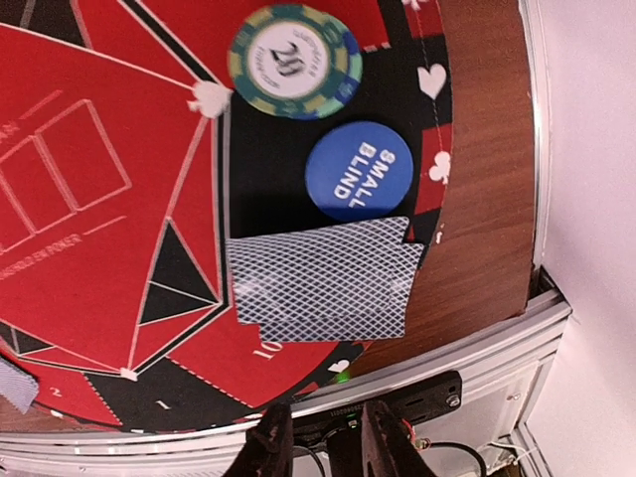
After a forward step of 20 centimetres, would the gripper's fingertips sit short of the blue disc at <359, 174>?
No
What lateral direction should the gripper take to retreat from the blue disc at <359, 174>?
Left
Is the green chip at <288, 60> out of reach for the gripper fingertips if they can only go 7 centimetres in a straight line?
Yes
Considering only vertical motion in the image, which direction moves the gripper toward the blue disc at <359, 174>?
Up
